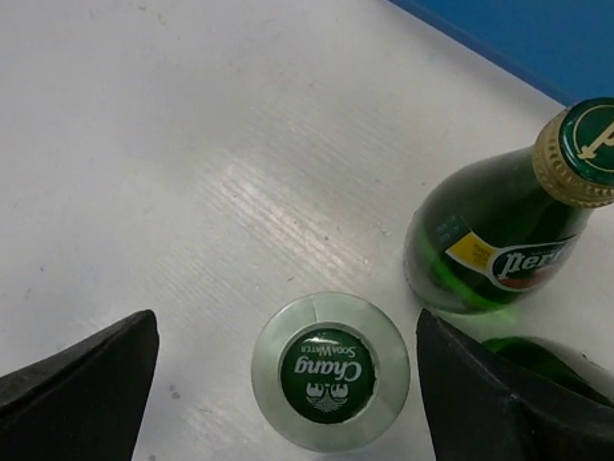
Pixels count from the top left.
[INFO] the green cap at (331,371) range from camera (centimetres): 14.5
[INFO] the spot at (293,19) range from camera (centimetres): 36.1
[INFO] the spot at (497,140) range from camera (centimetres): 33.2
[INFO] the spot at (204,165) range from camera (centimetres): 34.1
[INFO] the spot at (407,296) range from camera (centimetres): 31.3
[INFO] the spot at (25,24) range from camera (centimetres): 37.5
